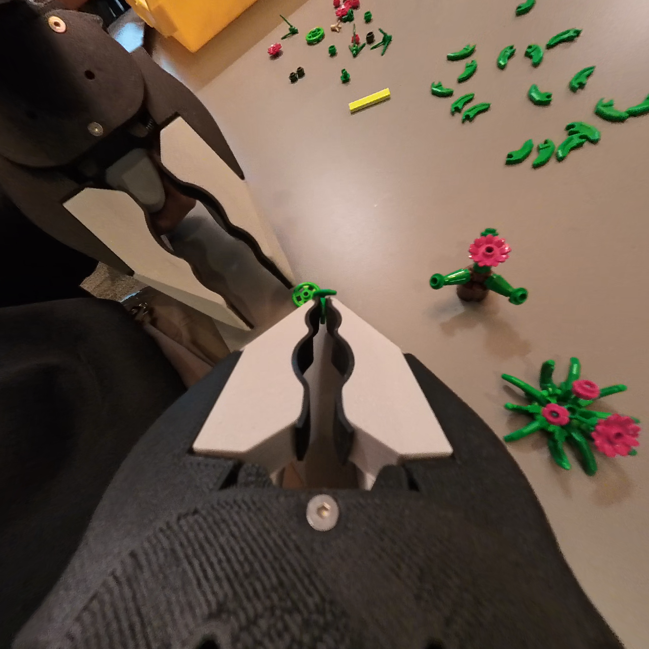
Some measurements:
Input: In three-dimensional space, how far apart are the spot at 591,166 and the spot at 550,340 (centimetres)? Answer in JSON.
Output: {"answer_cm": 10.5}
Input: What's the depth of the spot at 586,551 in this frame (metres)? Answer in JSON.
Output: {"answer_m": 0.102}
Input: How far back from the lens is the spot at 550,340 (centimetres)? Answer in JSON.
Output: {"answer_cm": 12.8}
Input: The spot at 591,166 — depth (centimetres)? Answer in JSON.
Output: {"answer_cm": 15.0}
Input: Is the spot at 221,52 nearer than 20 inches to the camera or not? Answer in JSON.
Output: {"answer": true}
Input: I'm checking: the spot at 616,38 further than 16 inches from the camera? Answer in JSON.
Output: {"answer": false}
